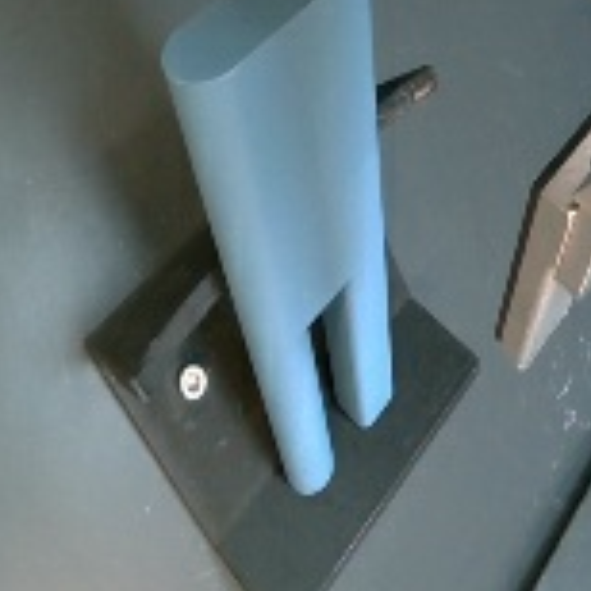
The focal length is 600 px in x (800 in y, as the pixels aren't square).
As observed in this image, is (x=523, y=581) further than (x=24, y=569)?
Yes

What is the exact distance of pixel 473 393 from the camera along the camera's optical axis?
307mm

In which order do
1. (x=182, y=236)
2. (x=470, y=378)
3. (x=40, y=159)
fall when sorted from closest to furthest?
(x=40, y=159) < (x=182, y=236) < (x=470, y=378)

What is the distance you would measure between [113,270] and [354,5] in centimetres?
12.4

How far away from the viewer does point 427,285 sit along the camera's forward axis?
29.1 cm

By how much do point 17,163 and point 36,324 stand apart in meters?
0.041

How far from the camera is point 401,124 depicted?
281 mm

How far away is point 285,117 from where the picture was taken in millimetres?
141

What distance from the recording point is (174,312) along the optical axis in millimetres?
172

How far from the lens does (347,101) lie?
0.154m

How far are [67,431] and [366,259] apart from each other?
0.116 m

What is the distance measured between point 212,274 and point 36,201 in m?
0.076

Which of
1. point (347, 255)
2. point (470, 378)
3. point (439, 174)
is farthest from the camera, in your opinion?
point (439, 174)

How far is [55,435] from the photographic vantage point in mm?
217

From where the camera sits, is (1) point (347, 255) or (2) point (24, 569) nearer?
(1) point (347, 255)

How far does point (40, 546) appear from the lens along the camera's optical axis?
0.216 m

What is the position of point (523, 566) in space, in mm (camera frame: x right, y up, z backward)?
(130, -116, -330)

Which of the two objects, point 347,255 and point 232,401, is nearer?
point 347,255

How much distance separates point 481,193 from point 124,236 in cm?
18.0

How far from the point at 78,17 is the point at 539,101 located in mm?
238

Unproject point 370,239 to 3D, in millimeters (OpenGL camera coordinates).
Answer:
(24, 13, -190)

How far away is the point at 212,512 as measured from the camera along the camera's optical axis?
236 mm

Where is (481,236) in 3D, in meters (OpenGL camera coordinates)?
(0.098, 0.023, -0.306)
